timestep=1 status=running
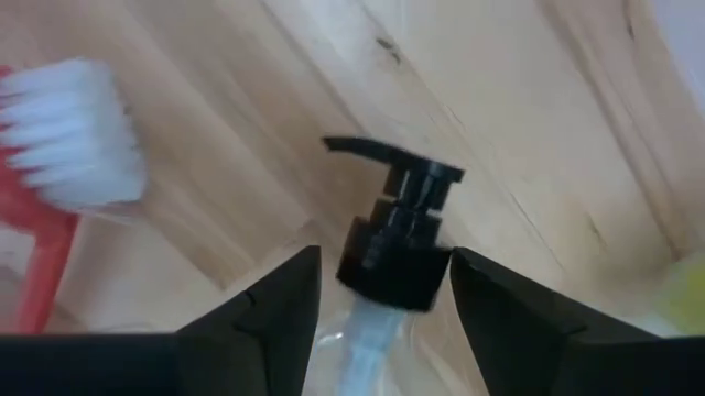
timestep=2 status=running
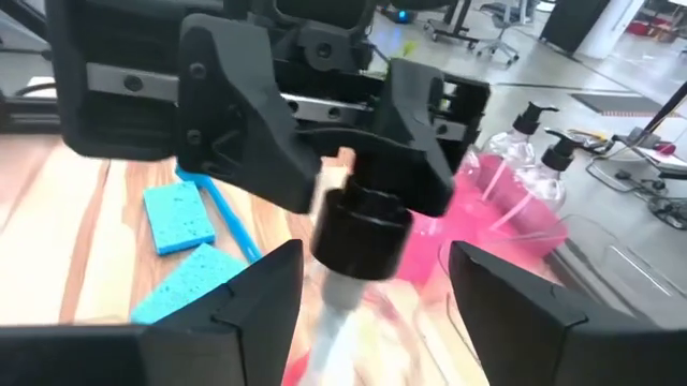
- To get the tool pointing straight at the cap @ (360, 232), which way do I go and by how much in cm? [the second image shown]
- 0.6 centimeters to the left / 0.4 centimeters up
